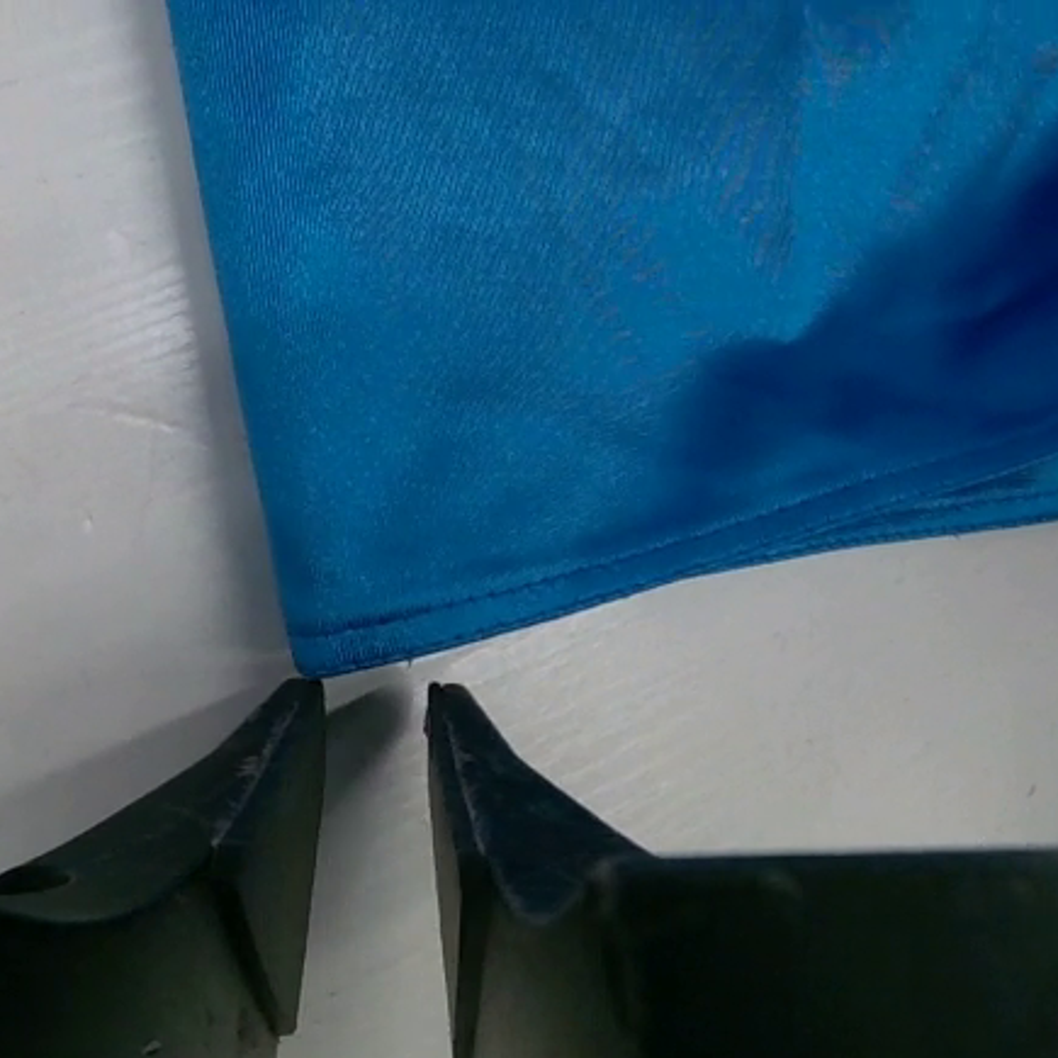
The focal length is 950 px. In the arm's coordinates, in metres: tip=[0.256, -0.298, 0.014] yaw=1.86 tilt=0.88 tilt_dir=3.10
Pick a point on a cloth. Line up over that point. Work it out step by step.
Cloth: at (616, 297)
Going straight down, the gripper lands at: (359, 693)
Offset right in the picture ~ 0.044 m
Offset up in the picture ~ 0.065 m
Picture right, in the arm's axes = (cos(yaw), sin(yaw)) = (cos(1.86), sin(1.86)) = (-0.285, 0.958)
Picture up, in the arm's axes = (-sin(yaw), cos(yaw)) = (-0.958, -0.285)
Move = offset right * picture right + offset up * picture up = 0.044 * (-0.285, 0.958) + 0.065 * (-0.958, -0.285) = (-0.075, 0.024) m
Goal = tip + move = (0.256, -0.298) + (-0.075, 0.024) = (0.181, -0.274) m
Length of the move = sqrt((-0.075)**2 + 0.024**2) = 0.079 m
Lined up before moving (within 0.02 m)? 0.079 >= 0.02, so no
